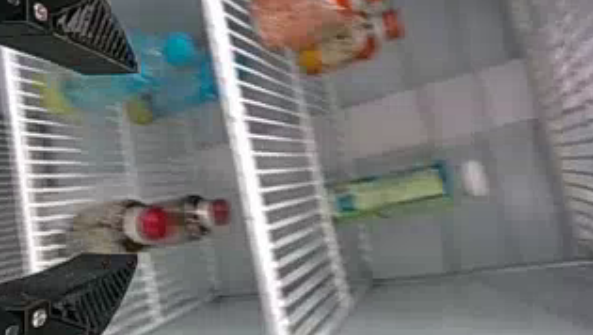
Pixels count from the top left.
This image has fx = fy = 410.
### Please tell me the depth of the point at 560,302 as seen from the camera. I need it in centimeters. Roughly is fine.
41

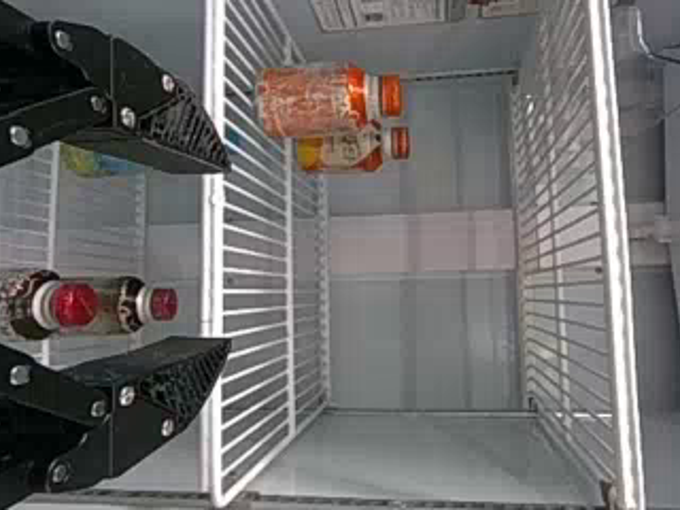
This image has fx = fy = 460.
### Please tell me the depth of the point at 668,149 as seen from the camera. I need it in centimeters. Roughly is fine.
56

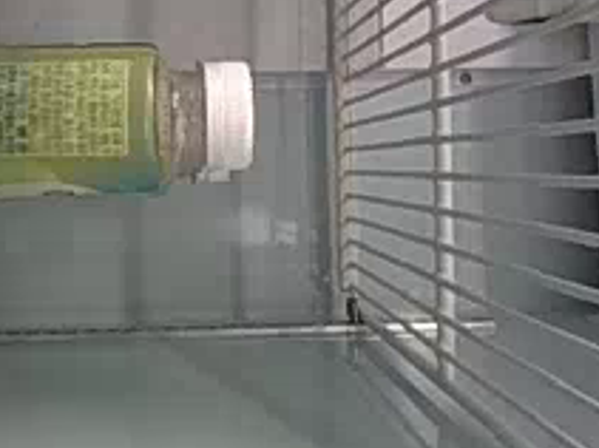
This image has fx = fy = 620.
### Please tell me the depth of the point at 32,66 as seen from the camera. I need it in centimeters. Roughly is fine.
19

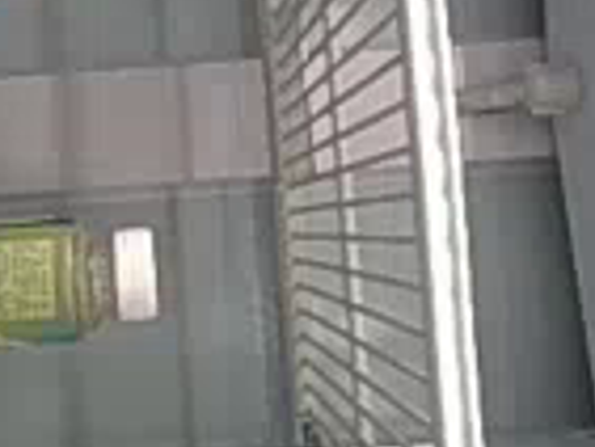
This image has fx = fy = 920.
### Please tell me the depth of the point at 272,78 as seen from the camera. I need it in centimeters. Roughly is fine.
64

